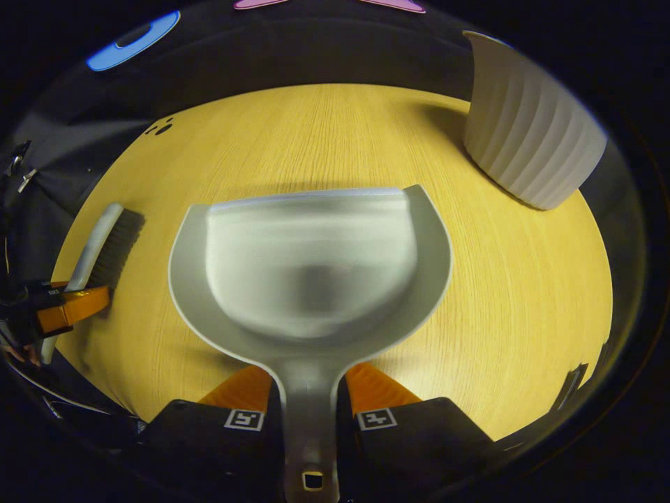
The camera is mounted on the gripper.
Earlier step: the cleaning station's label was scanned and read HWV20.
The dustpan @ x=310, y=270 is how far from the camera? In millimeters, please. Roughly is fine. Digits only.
170
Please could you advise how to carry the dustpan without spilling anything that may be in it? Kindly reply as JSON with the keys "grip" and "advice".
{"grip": "handle", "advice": "Hold it firmly, keep the pan level or its open edge tilted slightly up, and move slowly."}
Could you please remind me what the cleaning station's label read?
The cleaning station's label read HWV20.
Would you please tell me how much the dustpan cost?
Can't tell from the photo
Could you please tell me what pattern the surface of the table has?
A fine wood grain
